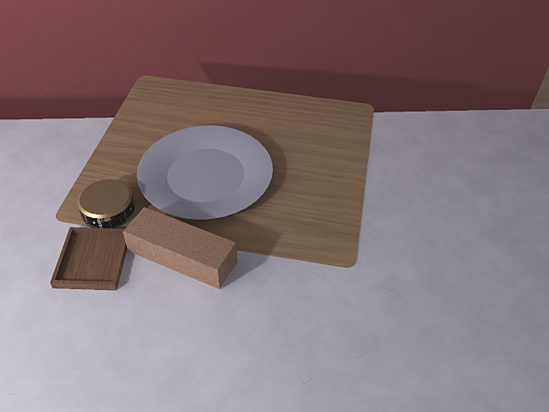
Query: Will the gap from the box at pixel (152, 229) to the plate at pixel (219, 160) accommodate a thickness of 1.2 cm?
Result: yep
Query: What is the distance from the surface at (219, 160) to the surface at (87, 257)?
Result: 28.5 cm
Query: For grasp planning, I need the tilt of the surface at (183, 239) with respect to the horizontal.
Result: 0 deg
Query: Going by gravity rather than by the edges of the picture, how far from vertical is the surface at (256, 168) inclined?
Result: 75 deg
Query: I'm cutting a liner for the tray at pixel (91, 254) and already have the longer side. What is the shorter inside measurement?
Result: 8.3 cm
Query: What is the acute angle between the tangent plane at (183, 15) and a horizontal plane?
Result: 90 deg
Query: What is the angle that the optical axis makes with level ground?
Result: 47 deg
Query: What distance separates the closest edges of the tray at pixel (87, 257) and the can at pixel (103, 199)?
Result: 0.5 cm
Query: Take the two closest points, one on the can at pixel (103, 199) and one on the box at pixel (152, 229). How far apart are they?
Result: 3.4 cm
